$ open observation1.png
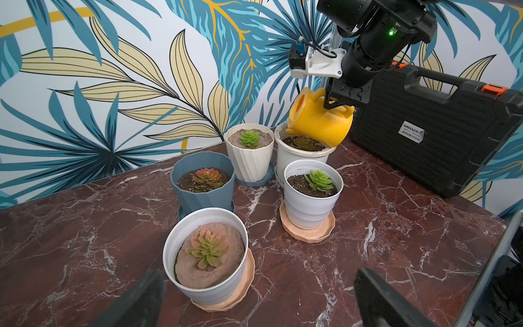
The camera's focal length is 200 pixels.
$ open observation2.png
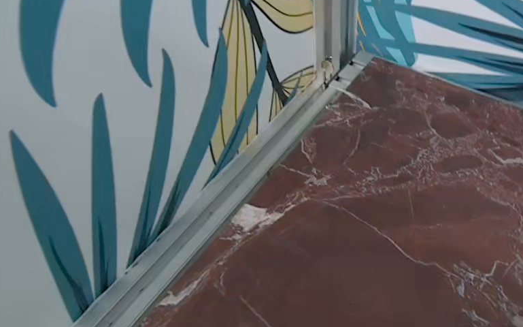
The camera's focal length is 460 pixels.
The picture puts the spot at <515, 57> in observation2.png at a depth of 40 centimetres.
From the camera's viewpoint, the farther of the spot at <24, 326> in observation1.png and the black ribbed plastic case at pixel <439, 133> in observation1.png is the black ribbed plastic case at pixel <439, 133> in observation1.png.
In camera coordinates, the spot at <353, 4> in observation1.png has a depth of 25 centimetres.
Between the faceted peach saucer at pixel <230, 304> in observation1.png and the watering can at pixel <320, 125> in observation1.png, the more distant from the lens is the watering can.
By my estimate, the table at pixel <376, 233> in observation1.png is 50 centimetres from the camera.
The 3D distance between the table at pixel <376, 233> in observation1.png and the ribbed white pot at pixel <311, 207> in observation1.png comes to 21 centimetres.
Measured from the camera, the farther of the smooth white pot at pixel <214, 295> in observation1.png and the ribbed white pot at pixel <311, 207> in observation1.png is the ribbed white pot.
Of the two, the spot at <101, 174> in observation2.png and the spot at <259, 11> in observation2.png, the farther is the spot at <259, 11> in observation2.png.
